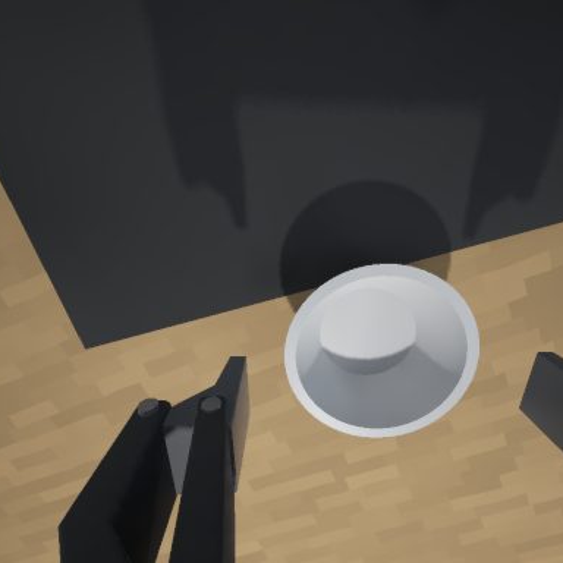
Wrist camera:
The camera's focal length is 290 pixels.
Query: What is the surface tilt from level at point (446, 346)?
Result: approximately 65 degrees
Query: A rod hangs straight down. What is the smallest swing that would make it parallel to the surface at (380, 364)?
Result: approximately 88 degrees
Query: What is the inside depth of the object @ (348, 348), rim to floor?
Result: approximately 2.5 centimeters
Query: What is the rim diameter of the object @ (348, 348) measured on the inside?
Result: approximately 7.1 centimeters
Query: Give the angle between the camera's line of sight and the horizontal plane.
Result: approximately 75 degrees
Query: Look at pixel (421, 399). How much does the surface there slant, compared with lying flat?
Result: approximately 68 degrees
